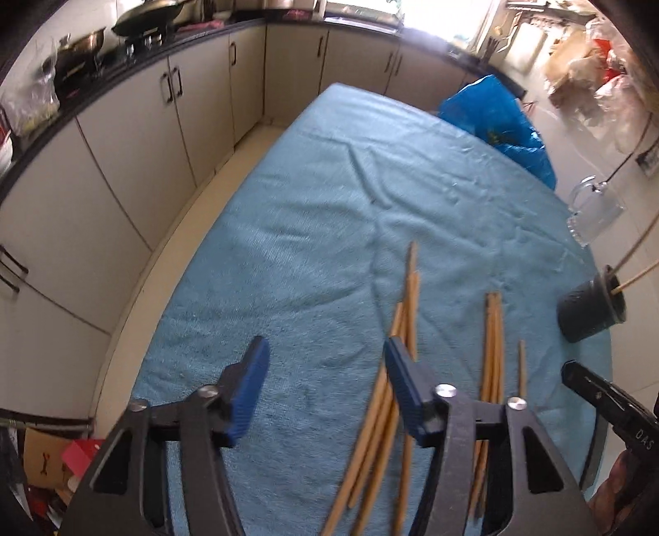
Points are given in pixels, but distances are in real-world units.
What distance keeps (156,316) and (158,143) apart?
2.190ft

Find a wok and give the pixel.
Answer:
(152,16)

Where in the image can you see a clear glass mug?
(593,210)

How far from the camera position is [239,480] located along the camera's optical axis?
126 mm

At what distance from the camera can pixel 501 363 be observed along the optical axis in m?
0.193

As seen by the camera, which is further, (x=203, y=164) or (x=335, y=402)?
(x=203, y=164)

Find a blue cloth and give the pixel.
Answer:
(309, 247)

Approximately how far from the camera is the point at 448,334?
204 mm

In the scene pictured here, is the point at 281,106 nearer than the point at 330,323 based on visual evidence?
No

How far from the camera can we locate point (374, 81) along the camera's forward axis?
1058mm

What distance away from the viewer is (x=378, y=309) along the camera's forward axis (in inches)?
8.03

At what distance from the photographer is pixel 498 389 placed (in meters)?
0.181

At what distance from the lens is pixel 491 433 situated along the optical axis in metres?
0.061

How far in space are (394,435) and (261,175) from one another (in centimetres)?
27.1

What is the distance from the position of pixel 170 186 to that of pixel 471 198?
1060mm

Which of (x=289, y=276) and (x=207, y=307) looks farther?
(x=289, y=276)

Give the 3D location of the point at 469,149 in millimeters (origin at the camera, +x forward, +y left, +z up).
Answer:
(377, -267, 238)

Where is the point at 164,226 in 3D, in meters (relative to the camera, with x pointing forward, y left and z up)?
(0.927, 0.710, 0.216)

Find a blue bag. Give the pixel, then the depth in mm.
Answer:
[506, 123], 537 mm

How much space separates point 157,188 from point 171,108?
1.052ft

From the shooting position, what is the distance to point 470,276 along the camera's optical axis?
23.8cm

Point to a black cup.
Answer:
(589,313)
